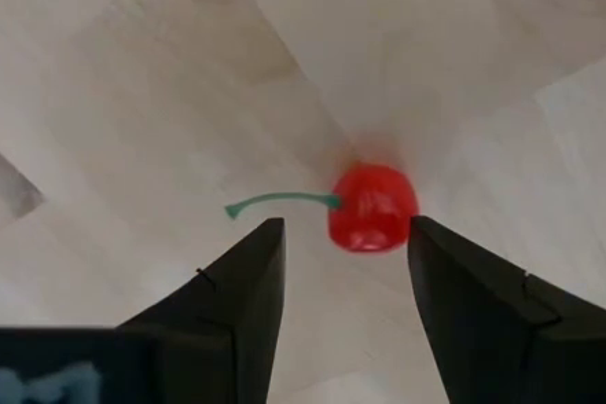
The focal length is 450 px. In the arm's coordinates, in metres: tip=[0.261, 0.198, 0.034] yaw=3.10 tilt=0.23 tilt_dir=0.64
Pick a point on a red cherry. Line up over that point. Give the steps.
Red cherry: pixel (370, 208)
Going straight down, the gripper lands at: (356, 187)
Gap right in the picture ≈ 0.005 m
Gap up in the picture ≈ -0.004 m
Picture right, in the arm's axes = (cos(yaw), sin(yaw)) = (cos(3.10), sin(3.10)) = (-0.999, 0.042)
Picture up, in the arm's axes = (-sin(yaw), cos(yaw)) = (-0.042, -0.999)
Move = gap right · picture right + gap up · picture up = 0.005 · (-0.999, 0.042) + (-0.004) · (-0.042, -0.999) = (-0.005, 0.004) m
Target = tip + move = (0.261, 0.198) + (-0.005, 0.004) = (0.256, 0.202) m
Length of the move = √((-0.005)² + 0.004²) = 0.006 m
Lined up to begin with (within 0.02 m)? 0.006 < 0.02, so yes
